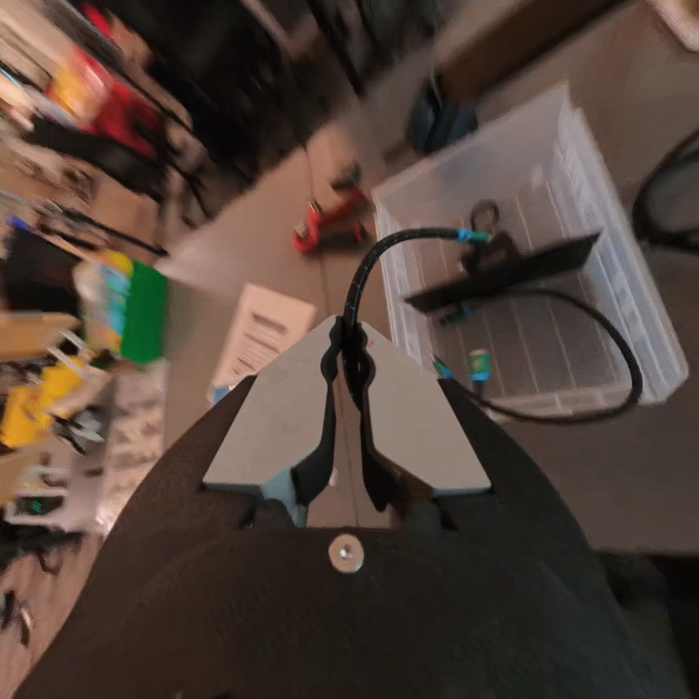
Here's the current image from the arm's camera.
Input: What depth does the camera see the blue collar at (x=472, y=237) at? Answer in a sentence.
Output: The blue collar at (x=472, y=237) has a depth from the camera of 27.1 centimetres.
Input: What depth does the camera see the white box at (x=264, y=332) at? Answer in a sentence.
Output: The white box at (x=264, y=332) has a depth from the camera of 60.5 centimetres.
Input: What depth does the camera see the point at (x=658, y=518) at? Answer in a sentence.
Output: The point at (x=658, y=518) has a depth from the camera of 26.6 centimetres.
